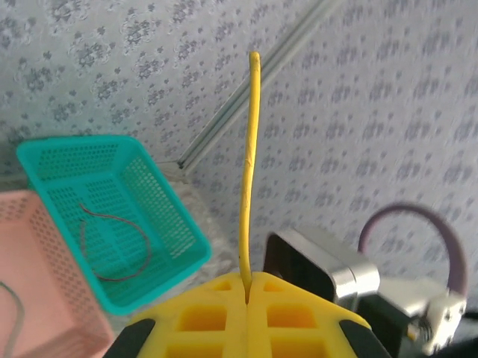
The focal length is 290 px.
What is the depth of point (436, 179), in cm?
60.4
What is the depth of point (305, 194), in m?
0.769
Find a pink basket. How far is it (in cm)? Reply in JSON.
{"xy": [65, 324], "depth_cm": 47.3}
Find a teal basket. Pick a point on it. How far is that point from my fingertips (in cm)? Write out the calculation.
Where the fingertips would meet: at (246, 289), depth ≈ 9.3 cm
Teal basket: at (107, 173), depth ≈ 70.9 cm
Forward = object depth - fingertip depth = 70.9 - 9.3 = 61.6 cm
Right of the fingertips ≈ -33.0 cm
Down from the fingertips ≈ -5.0 cm
Straight-line distance = √(forward² + right² + down²) = √(61.6² + (-33.0)² + (-5.0)²) = 70.1 cm
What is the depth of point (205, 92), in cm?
74.1
